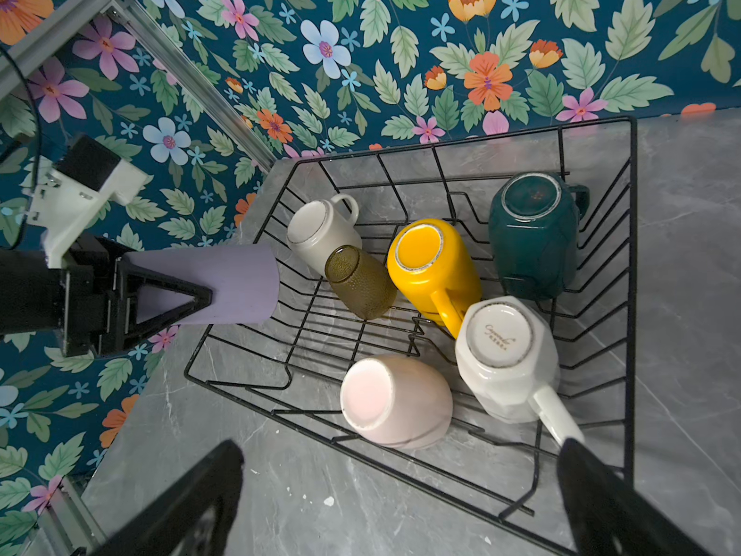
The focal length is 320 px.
Once the picture is given a quarter turn to the right, is the white mug located at (320, 231) positioned lower or higher than the dark green mug located at (540, 207)? Format: JSON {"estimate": "higher"}
If two balls were rolled at equal speed straight from the camera, one to the white mug located at (320, 231) and one to the yellow mug located at (429, 262), which object would be hit later, the yellow mug located at (429, 262) or the white mug located at (320, 231)? Format: JSON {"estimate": "the white mug"}
If a robot used the white mug located at (320, 231)'s position as its estimate of where the dark green mug located at (540, 207) is, which way would that estimate be off in the image, right or left? Format: JSON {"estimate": "left"}
